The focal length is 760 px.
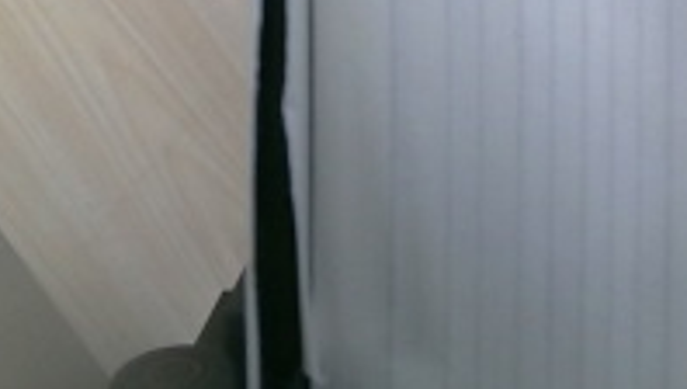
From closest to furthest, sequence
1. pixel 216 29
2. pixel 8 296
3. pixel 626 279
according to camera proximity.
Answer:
pixel 626 279
pixel 216 29
pixel 8 296

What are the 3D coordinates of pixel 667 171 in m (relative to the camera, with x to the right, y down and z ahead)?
(0.027, -0.002, 0.060)

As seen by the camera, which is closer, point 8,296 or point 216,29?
point 216,29

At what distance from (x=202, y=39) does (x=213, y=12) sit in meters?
0.011

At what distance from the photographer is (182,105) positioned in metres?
0.291

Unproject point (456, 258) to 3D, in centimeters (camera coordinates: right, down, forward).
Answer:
(1.0, 0.5, 6.3)

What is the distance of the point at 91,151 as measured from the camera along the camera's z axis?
29.5 centimetres

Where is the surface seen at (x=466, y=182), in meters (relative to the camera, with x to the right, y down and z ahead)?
(0.010, -0.001, 0.062)

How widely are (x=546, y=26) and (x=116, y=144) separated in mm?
254

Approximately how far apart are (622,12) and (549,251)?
0.068ft

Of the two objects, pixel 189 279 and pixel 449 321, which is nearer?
pixel 449 321

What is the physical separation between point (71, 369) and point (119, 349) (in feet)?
0.272

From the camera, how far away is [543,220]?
0.062 meters

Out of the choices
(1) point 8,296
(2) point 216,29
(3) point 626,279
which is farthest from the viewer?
(1) point 8,296

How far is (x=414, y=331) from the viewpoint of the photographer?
0.064 m

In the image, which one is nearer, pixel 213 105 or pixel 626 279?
pixel 626 279

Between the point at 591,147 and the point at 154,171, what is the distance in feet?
0.817

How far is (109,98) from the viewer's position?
29.4 cm

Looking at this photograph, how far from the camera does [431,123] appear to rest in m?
0.063

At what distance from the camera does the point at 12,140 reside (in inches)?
11.75

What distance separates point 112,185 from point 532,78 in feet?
0.836

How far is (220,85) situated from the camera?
28.9 cm

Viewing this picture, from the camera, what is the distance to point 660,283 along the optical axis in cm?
6.0
